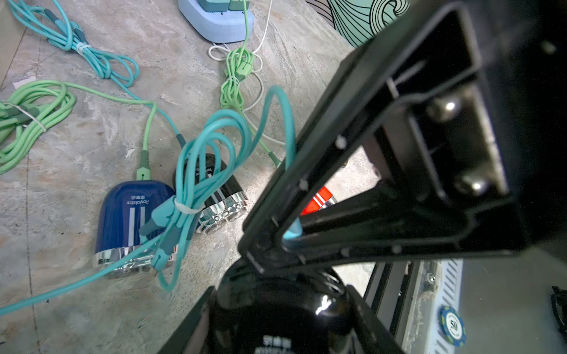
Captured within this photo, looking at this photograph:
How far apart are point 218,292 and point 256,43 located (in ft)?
1.219

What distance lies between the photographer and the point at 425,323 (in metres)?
0.234

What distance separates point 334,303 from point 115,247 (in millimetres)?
156

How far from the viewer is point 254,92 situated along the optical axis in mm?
291

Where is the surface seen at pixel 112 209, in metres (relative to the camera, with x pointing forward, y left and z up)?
(0.152, 0.128, -0.021)

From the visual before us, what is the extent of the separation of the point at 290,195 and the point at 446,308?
0.317m

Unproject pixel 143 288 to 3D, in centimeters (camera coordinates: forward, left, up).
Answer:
(16.0, 11.0, -8.2)

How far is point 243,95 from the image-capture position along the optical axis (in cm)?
28.1

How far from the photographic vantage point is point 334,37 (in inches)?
17.99

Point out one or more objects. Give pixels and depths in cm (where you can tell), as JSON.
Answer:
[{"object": "electric shaver", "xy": [276, 319]}, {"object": "worktop", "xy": [61, 214], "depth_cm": 16.0}, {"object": "green cable", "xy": [148, 128]}, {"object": "poker chip", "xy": [453, 326], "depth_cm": 24.4}, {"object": "blue shaver", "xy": [131, 220], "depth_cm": 15.2}, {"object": "teal cable", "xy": [187, 189]}]

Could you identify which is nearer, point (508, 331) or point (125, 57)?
point (125, 57)

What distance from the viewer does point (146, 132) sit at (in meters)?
0.208

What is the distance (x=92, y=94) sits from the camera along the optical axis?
0.206 metres

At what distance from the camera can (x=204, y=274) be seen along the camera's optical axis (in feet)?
0.588

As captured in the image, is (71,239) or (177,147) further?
(177,147)

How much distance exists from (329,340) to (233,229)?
0.153 m

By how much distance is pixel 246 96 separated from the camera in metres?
0.283

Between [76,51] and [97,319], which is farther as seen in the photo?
[76,51]
